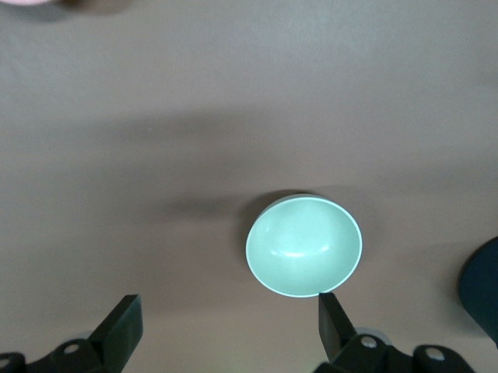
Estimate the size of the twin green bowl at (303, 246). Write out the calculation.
Actual span ≈ 13.2 cm
Opposite edges: (254, 222), (352, 271)
Apparent span = √((352 - 254)² + (271 - 222)²) = 110 px
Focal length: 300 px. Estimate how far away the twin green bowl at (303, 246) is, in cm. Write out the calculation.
Distance = focal length × actual span / apparent span = 300 × 13.2 / 110 = 36.0 cm
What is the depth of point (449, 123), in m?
0.341
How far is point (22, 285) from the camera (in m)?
0.436
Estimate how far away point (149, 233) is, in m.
0.400
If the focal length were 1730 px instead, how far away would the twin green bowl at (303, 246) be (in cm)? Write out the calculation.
Distance = focal length × actual span / apparent span = 1730 × 13.2 / 110 = 207.6 cm
